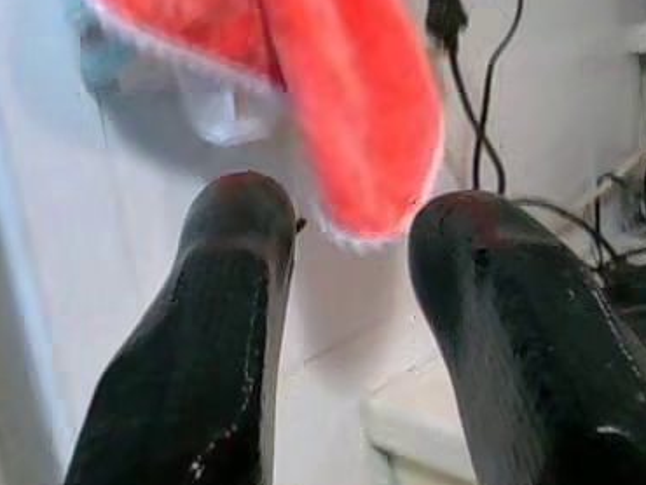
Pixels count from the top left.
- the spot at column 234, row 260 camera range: 7 cm
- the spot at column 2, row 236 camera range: 37 cm
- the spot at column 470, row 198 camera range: 10 cm
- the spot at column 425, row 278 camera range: 10 cm
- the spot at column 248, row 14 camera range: 33 cm
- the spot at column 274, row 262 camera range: 8 cm
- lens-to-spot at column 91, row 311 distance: 40 cm
